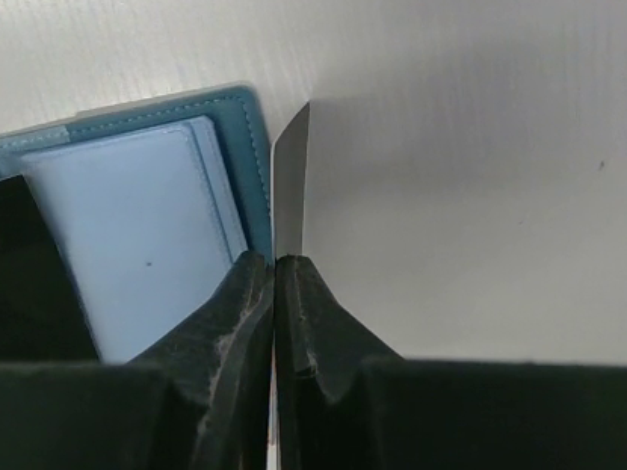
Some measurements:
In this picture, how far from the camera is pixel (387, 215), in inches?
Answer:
Approximately 8.0 inches.
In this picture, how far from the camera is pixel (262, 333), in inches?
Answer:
Approximately 3.7 inches.
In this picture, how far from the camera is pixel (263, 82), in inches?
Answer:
Approximately 7.2 inches.
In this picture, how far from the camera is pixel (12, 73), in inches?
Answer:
Approximately 6.9 inches.
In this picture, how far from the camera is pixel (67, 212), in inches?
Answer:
Approximately 7.4 inches.
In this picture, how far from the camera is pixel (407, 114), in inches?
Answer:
Approximately 7.5 inches.
